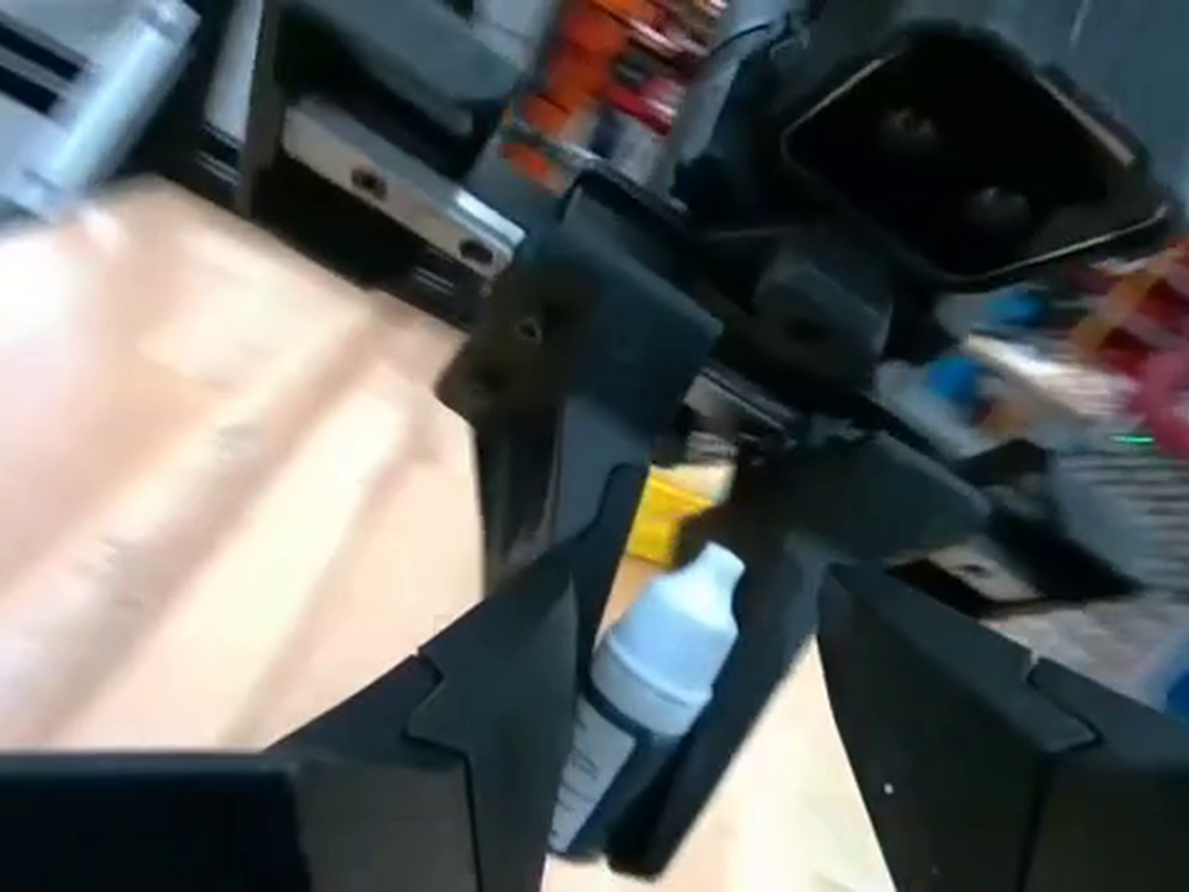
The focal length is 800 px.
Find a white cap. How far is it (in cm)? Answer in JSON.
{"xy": [675, 633], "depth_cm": 10.5}
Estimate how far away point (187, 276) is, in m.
0.405
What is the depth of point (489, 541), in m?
0.122
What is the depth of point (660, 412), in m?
0.118
